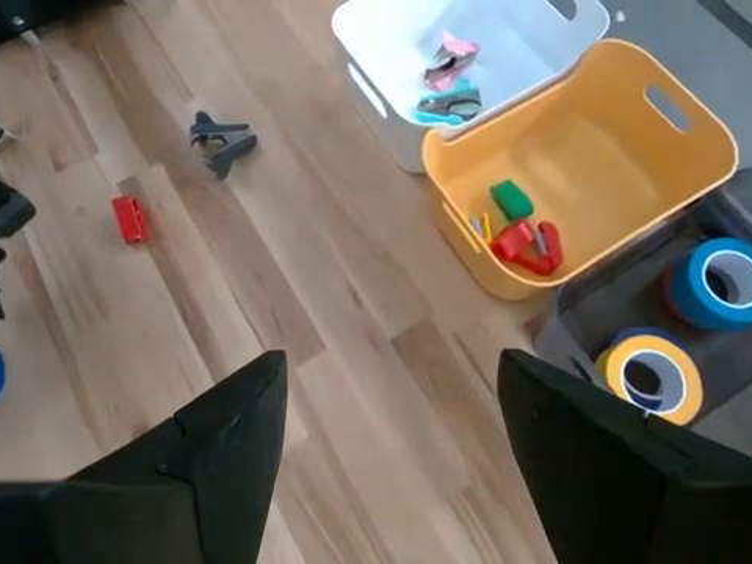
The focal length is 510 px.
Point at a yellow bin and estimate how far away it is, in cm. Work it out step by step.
Pixel: (613, 163)
Edges: (539, 94), (620, 246)
Size in pixels = √((620 - 539)² + (246 - 94)²) = 172 px
Physical size ≈ 14.1 cm
Distance from the camera = focal length · physical size / size in pixels = 510 · 14.1 / 172 = 41.8 cm
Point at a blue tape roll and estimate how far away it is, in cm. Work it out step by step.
Pixel: (724, 257)
Edges: (725, 238), (725, 329)
Size in pixels = 329 - 238 = 91 px
Physical size ≈ 6.5 cm
Distance from the camera = focal length · physical size / size in pixels = 510 · 6.5 / 91 = 36.4 cm
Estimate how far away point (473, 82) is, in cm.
47.6
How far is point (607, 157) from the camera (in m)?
0.442
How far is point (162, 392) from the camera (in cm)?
38.8
